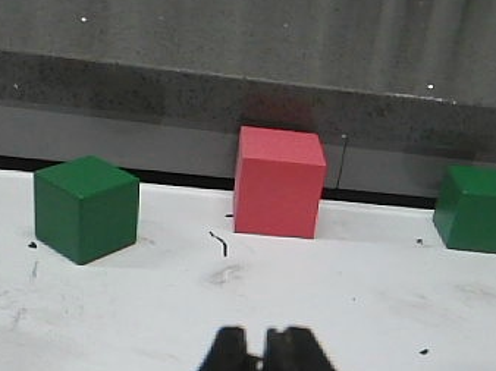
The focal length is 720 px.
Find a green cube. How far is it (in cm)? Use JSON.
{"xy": [84, 197], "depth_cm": 43.8}
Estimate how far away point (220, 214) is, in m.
0.544
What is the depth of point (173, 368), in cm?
38.3
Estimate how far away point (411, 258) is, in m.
0.521
